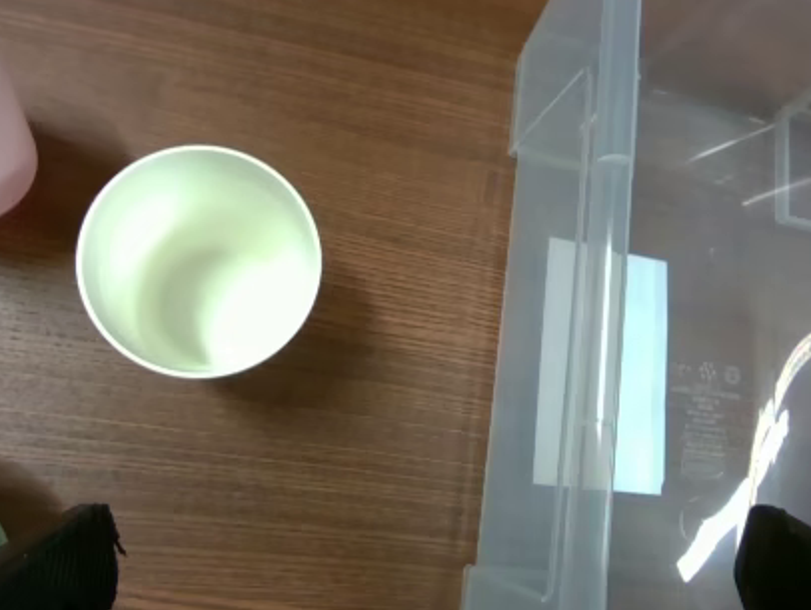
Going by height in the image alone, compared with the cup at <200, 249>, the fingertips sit lower.
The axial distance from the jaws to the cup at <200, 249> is 198 millimeters.
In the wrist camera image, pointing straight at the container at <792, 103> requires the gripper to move up.
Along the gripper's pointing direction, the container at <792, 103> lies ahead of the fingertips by 315 millimeters.
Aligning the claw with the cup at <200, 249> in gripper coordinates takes 101 millimeters to the left and 31 millimeters down.
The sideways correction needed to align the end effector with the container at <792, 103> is 209 millimeters to the right.
